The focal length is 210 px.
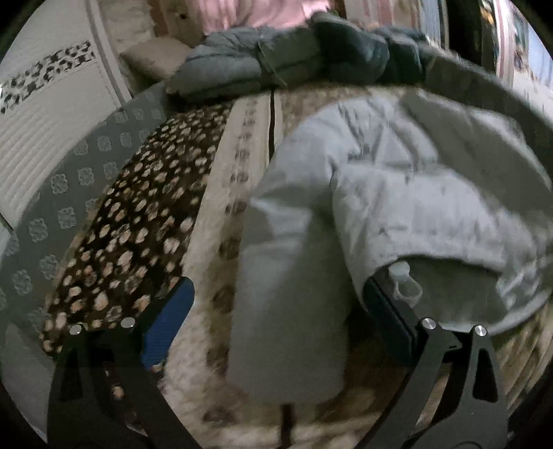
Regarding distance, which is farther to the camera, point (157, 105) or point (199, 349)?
point (157, 105)

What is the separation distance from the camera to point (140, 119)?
0.73 meters

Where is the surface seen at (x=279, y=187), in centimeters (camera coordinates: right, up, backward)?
(0.4, 4.8, -29.4)

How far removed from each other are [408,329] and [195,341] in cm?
30.9

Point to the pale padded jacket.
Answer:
(397, 193)

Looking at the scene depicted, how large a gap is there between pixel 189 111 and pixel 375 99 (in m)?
0.89

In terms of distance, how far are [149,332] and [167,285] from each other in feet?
1.11

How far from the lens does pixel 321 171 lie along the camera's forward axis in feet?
0.93

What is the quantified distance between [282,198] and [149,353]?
0.25m

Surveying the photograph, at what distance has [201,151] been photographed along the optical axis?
63.2cm

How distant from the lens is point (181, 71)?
844 millimetres

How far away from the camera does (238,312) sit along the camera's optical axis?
23.3cm

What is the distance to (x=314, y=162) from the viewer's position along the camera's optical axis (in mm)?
294

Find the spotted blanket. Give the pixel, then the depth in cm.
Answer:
[131, 235], 44.8 cm

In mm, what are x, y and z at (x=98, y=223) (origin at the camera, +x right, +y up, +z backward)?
(-565, -4, -501)

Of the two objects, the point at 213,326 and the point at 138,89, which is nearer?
the point at 213,326

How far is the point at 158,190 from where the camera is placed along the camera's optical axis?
550mm

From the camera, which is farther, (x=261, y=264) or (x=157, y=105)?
(x=157, y=105)

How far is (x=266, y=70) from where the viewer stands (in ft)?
2.70
